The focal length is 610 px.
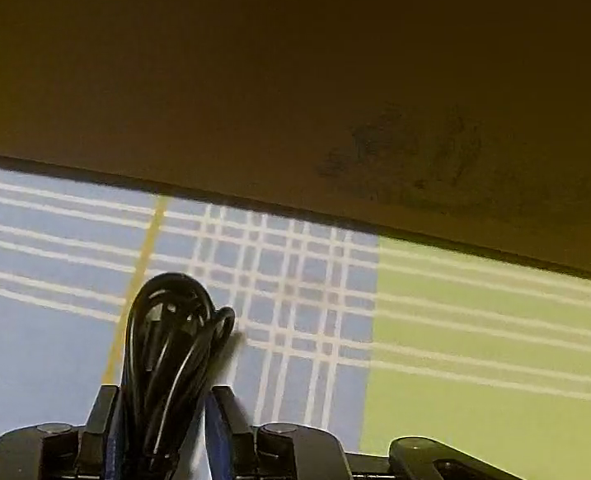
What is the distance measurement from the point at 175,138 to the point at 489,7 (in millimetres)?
100

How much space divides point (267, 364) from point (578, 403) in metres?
0.10

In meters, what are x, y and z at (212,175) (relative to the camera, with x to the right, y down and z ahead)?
(-0.026, -0.021, 0.196)

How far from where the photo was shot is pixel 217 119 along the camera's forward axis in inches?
6.79

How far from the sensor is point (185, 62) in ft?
0.51

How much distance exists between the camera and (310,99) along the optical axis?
0.16m

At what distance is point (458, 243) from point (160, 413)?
0.12 m

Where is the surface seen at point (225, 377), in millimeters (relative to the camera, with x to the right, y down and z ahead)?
(-20, 40, 175)

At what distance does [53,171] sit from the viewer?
20.8 centimetres

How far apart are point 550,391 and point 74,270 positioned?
0.522 feet

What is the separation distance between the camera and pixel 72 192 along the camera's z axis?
0.670 ft

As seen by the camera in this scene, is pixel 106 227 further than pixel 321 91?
Yes

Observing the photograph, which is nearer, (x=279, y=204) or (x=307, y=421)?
(x=307, y=421)

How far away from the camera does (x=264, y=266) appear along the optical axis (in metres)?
0.20

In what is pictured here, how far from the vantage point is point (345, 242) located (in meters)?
0.21

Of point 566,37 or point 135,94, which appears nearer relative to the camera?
point 566,37

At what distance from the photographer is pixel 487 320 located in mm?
196

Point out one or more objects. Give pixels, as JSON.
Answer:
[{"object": "coiled black cable", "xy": [167, 344]}]
